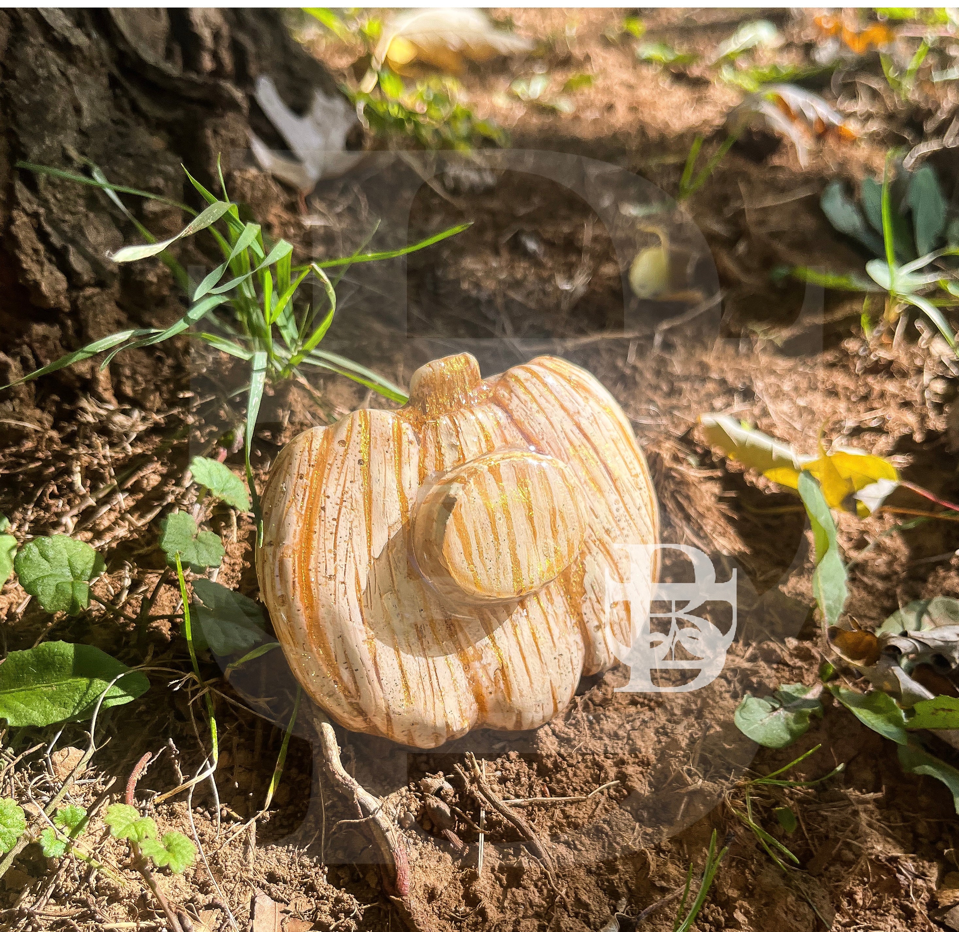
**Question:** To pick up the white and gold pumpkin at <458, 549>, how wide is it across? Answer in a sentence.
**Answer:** Measured across, the white and gold pumpkin at <458, 549> comes to 3.6 inches.

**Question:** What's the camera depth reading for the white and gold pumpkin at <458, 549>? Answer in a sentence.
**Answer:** From where the picture was taken, the white and gold pumpkin at <458, 549> is about 8.2 inches away.

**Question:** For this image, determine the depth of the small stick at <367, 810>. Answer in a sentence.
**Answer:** The camera sees the small stick at <367, 810> at a depth of 8.7 inches.

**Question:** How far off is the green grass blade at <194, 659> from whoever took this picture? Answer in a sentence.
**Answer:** Seen from the camera, the green grass blade at <194, 659> lies at a depth of 9.3 inches.

